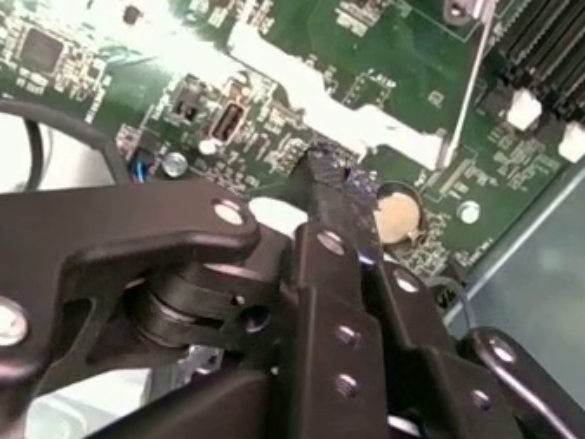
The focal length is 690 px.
How far does the point at (169, 7) sit from the point at (499, 363)?
[A] 28.7 cm
[B] 14.1 cm
[C] 58.4 cm
[D] 6.9 cm
B
Camera-to-point at (499, 363) range?
[A] 24.5 cm
[B] 11.5 cm
[C] 52.4 cm
B
I want to know how far the point at (42, 59) is from the camera.
[A] 20.9 cm
[B] 12.5 cm
A
What is the distance between the camera and the point at (143, 309)?
[A] 5.9 cm
[B] 20.0 cm
[C] 10.9 cm
[D] 3.2 cm
C
Camera distance of the point at (552, 61)?
[A] 20.8 cm
[B] 13.1 cm
A
Which of the point at (341, 314) and the point at (169, 7) is at the front, depth-wise?
[A] the point at (169, 7)
[B] the point at (341, 314)
B
Find the depth of the point at (153, 101).
[A] 21.6 cm
[B] 38.9 cm
A
Compute the norm of the vector from the point at (143, 309) to the point at (42, 59).
[A] 3.3 cm
[B] 6.5 cm
[C] 12.9 cm
C
